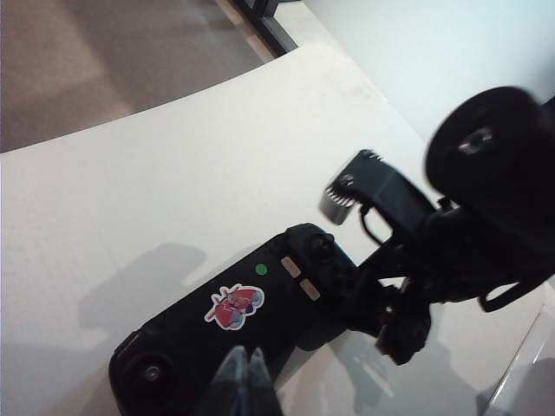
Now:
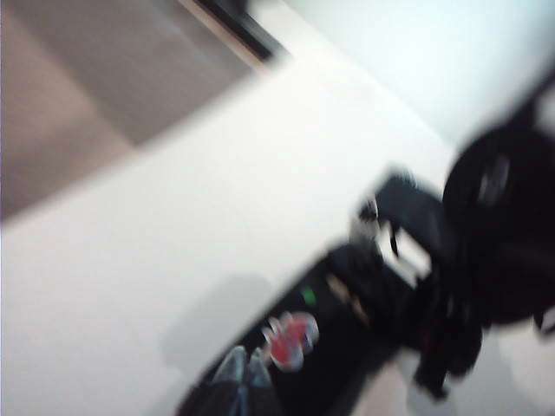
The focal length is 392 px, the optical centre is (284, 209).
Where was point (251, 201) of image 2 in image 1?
[230, 175]
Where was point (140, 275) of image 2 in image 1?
[114, 226]
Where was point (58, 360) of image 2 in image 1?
[26, 291]
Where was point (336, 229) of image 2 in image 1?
[307, 212]
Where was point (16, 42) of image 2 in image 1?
out of view
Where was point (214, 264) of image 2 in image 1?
[187, 227]
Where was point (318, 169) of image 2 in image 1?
[299, 155]
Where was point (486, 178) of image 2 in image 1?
moved
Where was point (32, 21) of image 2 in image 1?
out of view
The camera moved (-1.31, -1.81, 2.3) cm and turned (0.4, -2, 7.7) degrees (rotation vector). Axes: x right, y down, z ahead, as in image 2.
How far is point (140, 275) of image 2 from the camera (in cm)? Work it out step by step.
Match in image 1: (114, 226)
Lens distortion: small
Corrected for the turn = (114, 226) rotated by (-0.4, 2, -7.7) degrees = (134, 250)
Parallax in y = 250 - 275 = -25 px
Pixels from centre = 250 - 209 = 41 px
Depth = (focal length * move down - pixels from centre * move ahead) / parallax = (392 * (-1.81) - 41 * 2.3) / (-25) = (-709.52 - 94.3) / (-25) = -803.82 / (-25) = 32.2 cm
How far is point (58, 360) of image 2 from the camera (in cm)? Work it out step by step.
Match in image 1: (26, 291)
Lens distortion: small
Corrected for the turn = (26, 291) rotated by (-0.4, 2, -7.7) degrees = (58, 324)
Parallax in y = 324 - 360 = -36 px
Pixels from centre = 324 - 209 = 115 px
Depth = (focal length * move down - pixels from centre * move ahead) / parallax = (392 * (-1.81) - 115 * 2.3) / (-36) = (-709.52 - 264.5) / (-36) = -974.02 / (-36) = 27.1 cm
